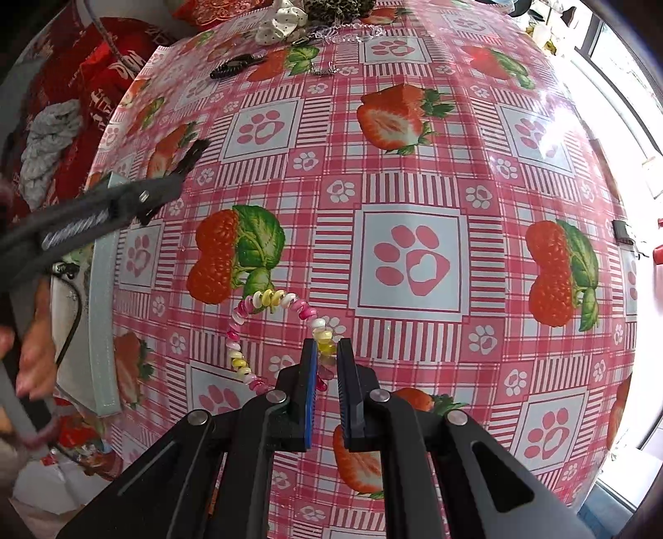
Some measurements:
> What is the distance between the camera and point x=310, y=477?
Maybe 14.3 centimeters.
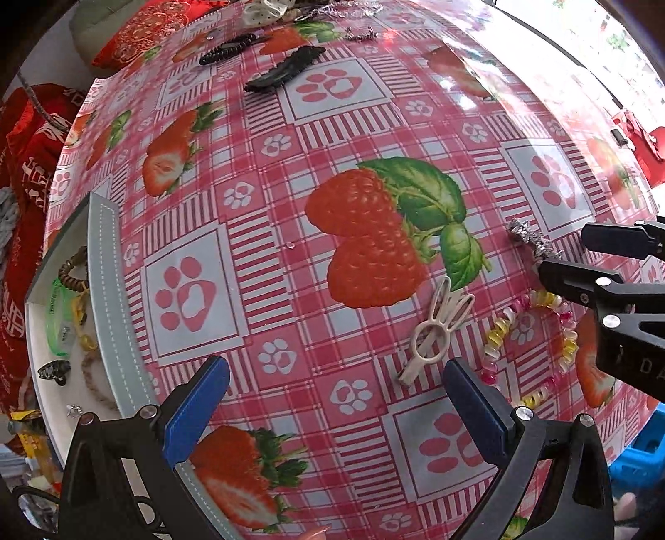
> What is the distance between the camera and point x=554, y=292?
Maybe 9.8 centimeters.
